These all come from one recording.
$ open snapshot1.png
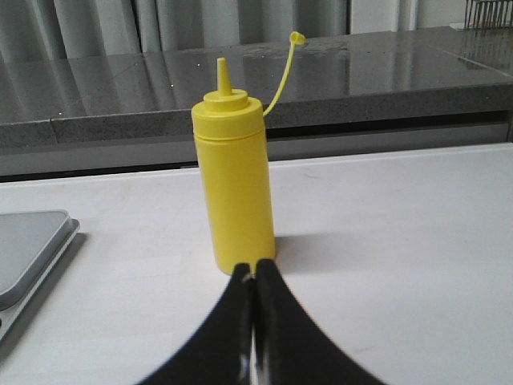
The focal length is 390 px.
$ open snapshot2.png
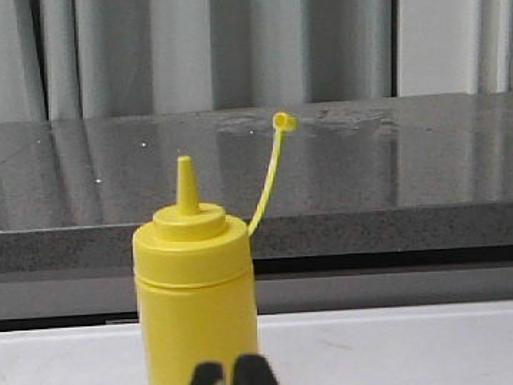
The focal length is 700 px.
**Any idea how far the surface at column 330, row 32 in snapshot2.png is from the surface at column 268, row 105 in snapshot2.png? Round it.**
The distance is about 0.17 m.

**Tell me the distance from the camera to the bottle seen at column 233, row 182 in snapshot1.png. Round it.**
0.34 m, roughly.

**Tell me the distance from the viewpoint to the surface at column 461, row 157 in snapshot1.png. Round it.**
About 0.59 m from the camera.

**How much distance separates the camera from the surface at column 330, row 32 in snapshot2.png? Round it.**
Estimated at 1.23 m.

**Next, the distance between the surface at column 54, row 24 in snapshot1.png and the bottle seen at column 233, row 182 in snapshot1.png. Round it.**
Roughly 1.04 m in a straight line.

